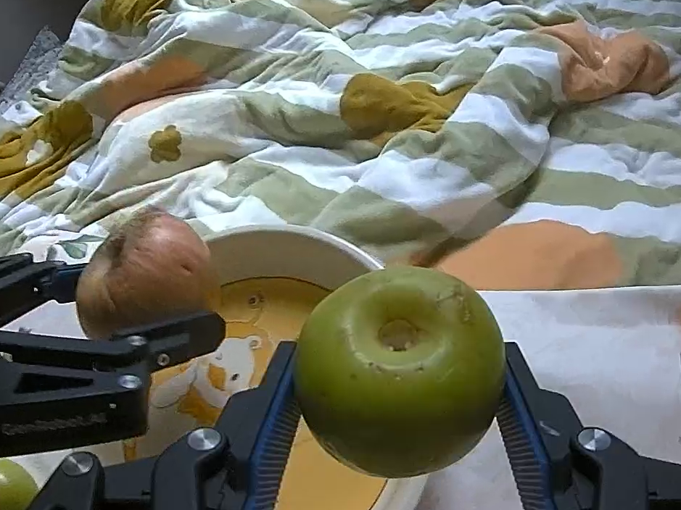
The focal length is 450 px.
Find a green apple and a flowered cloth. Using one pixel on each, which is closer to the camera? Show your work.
Green apple: pixel (401, 370), depth ~ 8.9 cm
Flowered cloth: pixel (648, 348), depth ~ 20.4 cm
Compare the depths: 8.9 < 20.4
Closer to the camera: green apple
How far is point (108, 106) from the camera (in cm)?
73.7
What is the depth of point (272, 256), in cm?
24.5
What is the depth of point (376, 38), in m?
0.791
